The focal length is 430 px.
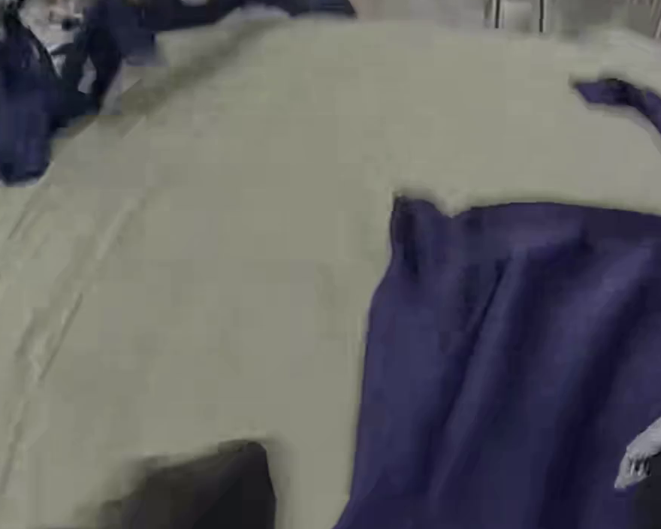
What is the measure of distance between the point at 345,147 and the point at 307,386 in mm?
290

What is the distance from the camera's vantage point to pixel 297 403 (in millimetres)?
263

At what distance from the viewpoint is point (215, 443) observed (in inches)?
9.71

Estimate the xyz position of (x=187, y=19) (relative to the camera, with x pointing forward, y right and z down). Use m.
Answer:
(1.080, -0.452, -0.675)

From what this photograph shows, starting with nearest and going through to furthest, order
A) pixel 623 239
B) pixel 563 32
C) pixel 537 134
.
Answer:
pixel 623 239 → pixel 537 134 → pixel 563 32

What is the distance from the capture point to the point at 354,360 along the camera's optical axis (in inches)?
11.07

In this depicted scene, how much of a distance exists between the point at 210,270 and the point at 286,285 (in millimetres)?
70

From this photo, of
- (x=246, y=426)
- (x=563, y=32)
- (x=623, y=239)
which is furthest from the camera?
(x=563, y=32)

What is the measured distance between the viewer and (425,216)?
36.0cm

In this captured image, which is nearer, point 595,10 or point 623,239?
point 623,239

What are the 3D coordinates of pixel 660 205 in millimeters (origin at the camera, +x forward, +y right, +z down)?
(356, 346, -65)

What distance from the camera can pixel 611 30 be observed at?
2.650 metres

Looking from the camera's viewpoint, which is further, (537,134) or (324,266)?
(537,134)

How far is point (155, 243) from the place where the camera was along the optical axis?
1.279 feet

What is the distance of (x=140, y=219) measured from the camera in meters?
0.420

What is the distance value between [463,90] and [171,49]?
25.91 inches

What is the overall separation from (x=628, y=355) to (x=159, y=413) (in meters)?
0.328

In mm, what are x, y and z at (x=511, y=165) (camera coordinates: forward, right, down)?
(423, 191, -109)

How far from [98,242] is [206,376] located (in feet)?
0.707

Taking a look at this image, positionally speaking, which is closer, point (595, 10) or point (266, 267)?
point (266, 267)

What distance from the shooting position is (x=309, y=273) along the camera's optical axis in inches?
13.44

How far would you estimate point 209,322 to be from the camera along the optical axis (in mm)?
317

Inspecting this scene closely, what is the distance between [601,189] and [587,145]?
99 millimetres
